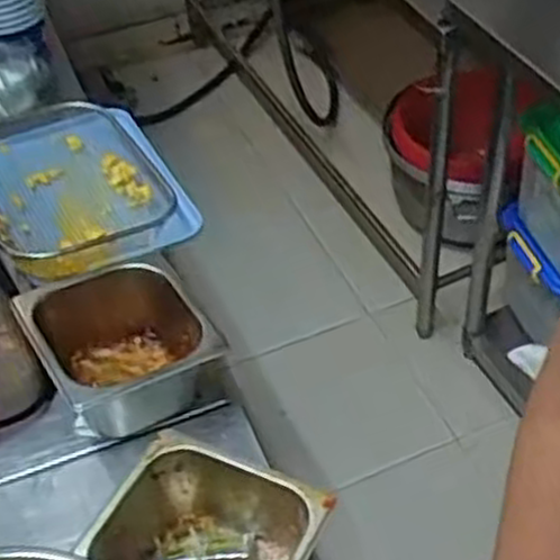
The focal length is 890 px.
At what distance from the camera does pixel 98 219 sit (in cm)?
117.6

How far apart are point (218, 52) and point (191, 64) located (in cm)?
11.9

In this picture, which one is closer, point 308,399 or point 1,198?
point 1,198

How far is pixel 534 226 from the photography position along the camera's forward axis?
161.7 cm

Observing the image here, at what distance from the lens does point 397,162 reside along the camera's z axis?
6.414ft

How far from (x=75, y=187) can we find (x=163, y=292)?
29.5 centimetres

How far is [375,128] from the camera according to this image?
2502mm

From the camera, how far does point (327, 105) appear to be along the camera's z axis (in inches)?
97.36

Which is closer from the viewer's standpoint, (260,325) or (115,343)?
(115,343)

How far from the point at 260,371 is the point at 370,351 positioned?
24.8cm

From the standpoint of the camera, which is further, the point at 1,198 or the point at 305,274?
the point at 305,274

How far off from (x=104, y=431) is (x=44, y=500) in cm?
8.6

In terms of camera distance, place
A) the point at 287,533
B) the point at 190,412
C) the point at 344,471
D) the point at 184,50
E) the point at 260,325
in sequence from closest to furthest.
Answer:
the point at 287,533, the point at 190,412, the point at 344,471, the point at 260,325, the point at 184,50

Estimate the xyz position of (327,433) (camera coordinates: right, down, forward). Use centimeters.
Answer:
(10.1, 32.7, 188.3)

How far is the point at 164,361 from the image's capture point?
3.246 ft

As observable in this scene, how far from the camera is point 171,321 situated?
1.008 metres

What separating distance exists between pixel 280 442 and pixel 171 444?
1.102 metres

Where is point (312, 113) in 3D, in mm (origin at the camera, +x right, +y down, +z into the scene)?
(90, -455, 2494)

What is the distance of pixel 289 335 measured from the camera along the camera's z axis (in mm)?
2073

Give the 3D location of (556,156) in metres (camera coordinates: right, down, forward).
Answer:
(0.456, -0.204, 1.461)

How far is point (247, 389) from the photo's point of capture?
189.7cm

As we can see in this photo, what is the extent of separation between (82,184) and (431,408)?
0.970 metres

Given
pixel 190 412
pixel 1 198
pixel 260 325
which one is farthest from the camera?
pixel 260 325
